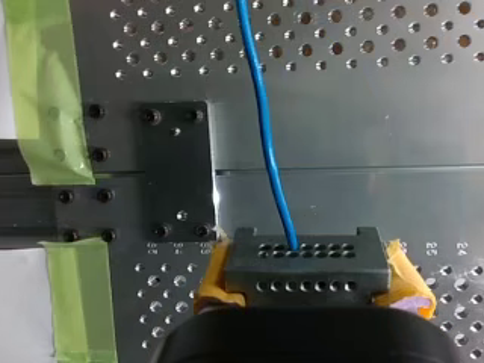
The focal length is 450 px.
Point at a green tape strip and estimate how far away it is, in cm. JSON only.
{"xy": [43, 68], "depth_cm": 32.2}
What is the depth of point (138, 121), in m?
0.321
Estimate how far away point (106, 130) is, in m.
0.325
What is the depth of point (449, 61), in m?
0.294
